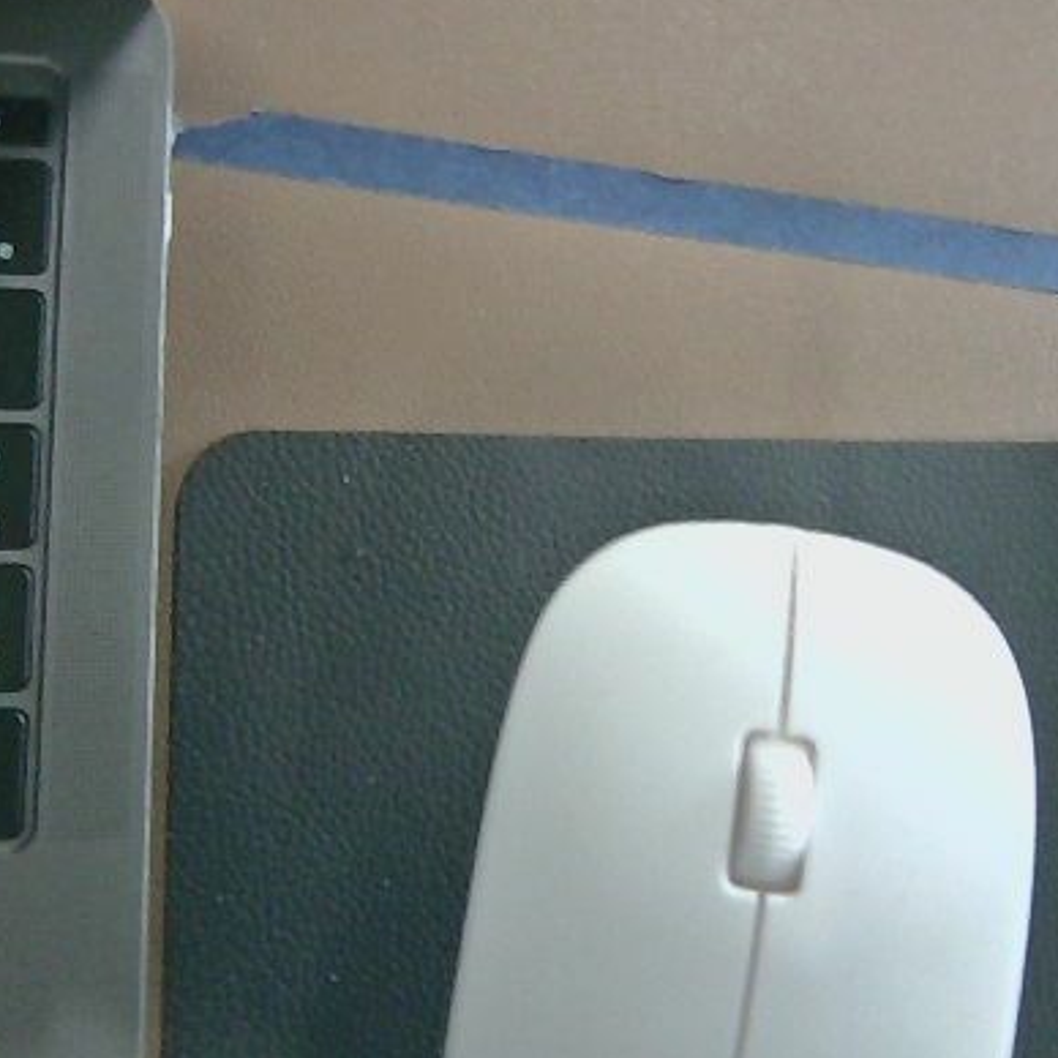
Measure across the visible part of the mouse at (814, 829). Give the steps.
Physical span ≈ 5.7 cm
Edge pixels: (482, 812), (1032, 841)
Apparent span = sqrt((1032 - 482)^2 + (841 - 812)^2) = 551 px
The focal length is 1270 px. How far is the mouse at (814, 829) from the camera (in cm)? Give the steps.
Distance = focal length * physical span / apparent span = 1270 * 5.7 / 551 = 13.1 cm
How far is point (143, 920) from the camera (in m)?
0.165
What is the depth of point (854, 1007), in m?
0.124
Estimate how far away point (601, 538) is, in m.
0.191
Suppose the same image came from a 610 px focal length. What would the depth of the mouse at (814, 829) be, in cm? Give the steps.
Distance = focal length * physical span / apparent span = 610 * 5.7 / 551 = 6.3 cm
